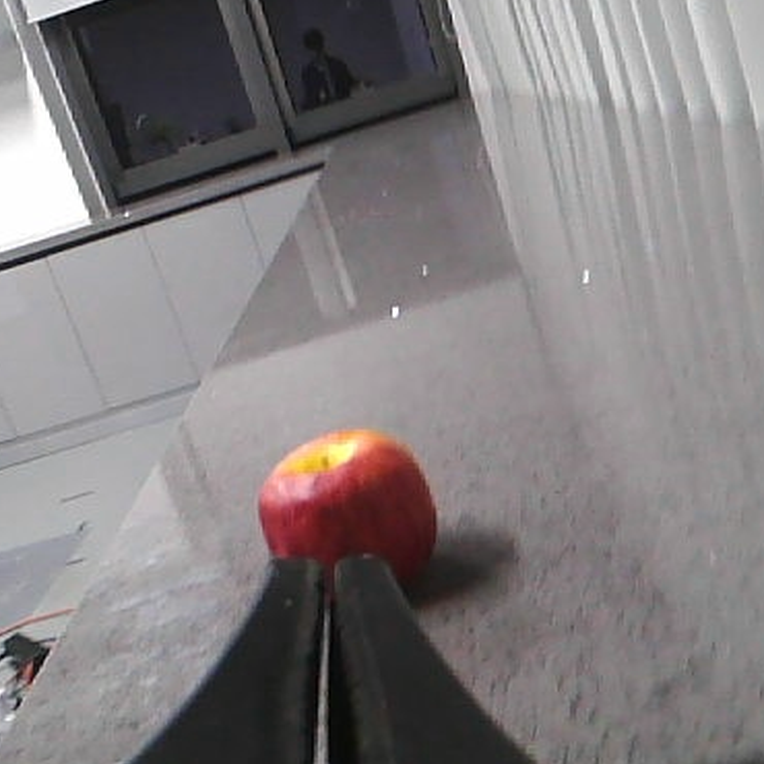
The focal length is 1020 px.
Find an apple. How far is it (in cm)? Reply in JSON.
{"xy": [345, 494], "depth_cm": 39.3}
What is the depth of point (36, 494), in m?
3.754
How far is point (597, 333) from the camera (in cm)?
66.5
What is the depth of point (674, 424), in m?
0.492
